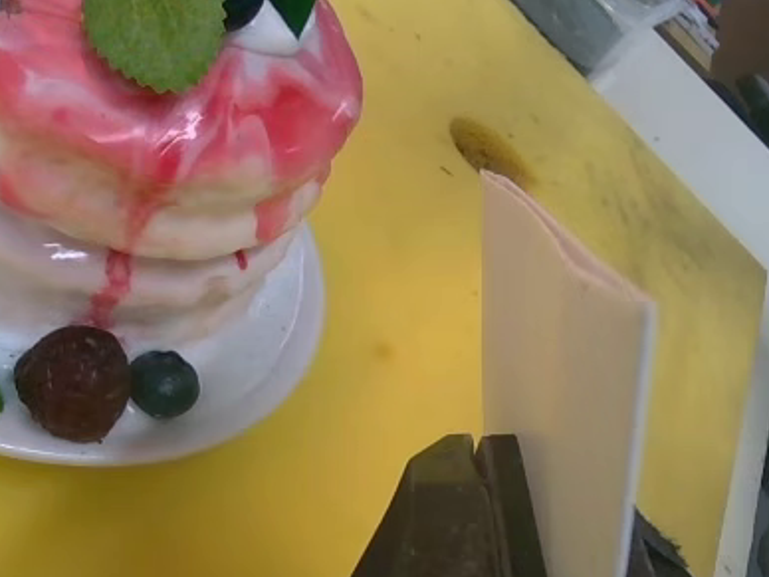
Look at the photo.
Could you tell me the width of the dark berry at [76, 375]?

about 1.7 centimeters

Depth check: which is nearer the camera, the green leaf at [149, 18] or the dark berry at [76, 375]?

the green leaf

